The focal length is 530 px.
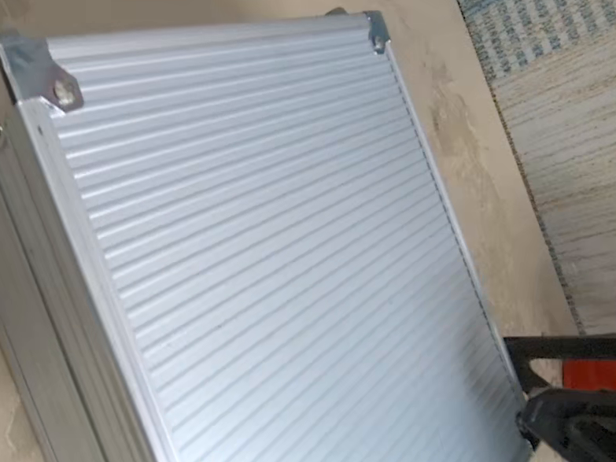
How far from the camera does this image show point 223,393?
0.140 m

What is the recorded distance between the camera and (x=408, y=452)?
0.200 metres

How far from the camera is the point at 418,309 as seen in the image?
0.764 feet

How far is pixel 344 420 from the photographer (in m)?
0.178

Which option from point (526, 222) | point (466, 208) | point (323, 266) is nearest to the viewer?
point (323, 266)

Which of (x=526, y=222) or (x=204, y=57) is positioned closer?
(x=204, y=57)

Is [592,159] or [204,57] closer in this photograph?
[204,57]

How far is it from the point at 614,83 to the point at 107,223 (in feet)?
1.866

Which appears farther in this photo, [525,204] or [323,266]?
[525,204]

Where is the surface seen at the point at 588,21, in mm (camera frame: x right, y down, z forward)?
(231, -170, 591)

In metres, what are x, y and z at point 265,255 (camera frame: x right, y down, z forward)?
(-0.014, 0.007, 0.169)

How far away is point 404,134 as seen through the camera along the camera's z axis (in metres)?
0.265

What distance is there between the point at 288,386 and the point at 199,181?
2.49 inches

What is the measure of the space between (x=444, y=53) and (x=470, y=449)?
1.201 feet

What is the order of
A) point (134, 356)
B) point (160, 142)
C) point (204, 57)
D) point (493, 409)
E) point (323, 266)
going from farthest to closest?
1. point (493, 409)
2. point (323, 266)
3. point (204, 57)
4. point (160, 142)
5. point (134, 356)

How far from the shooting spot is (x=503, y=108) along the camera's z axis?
635 millimetres

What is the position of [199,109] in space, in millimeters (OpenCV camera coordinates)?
(-34, -34, 161)

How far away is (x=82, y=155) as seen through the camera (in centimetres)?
12.2

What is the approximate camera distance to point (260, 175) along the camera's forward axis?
176 millimetres

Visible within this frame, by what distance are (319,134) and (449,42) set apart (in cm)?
36.4

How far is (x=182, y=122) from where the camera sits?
15.4 cm

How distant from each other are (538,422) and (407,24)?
1.055 ft

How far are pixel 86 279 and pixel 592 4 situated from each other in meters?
0.583
